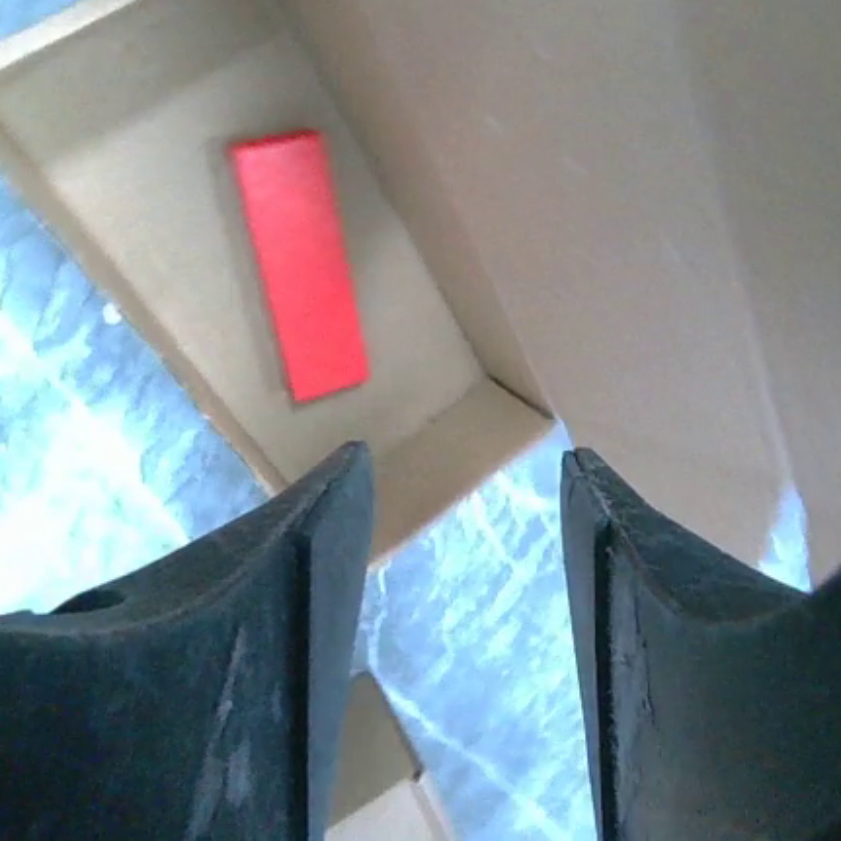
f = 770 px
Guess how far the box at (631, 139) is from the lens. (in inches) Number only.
6
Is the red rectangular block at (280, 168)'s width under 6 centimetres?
yes
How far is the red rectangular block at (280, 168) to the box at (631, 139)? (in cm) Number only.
13
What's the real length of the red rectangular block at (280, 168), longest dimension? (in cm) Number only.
9
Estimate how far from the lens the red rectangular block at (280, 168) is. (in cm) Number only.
24
